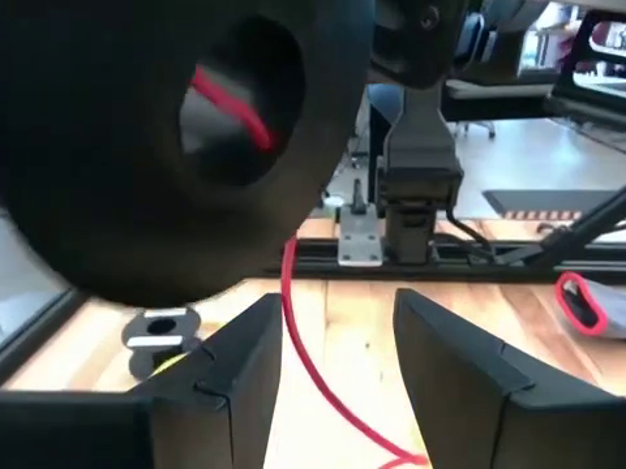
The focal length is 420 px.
Input: Any idea how far the point at (522,261) is from the black reel at (144,143)?
Output: ~19.1 inches
Input: Let me know the depth of the point at (9,317).
Output: ~63.5 inches
Input: Distance of the black reel at (144,143) from the lens?
Output: ~1.9 inches
Input: What's the spatial distance between the point at (73,382) and the point at (9,317)?
Output: ~63.7 inches
Input: The point at (73,382) and the point at (424,263): which is further from the camera?
Output: the point at (424,263)
Input: How far back from the lens is the point at (91,416)?
Output: ~1.3 inches
Input: Which is the more faraway one, the point at (496,73) or the point at (522,261)?
Output: the point at (522,261)
Input: Find the distance between the point at (329,261) and the camera.
Output: ~19.5 inches
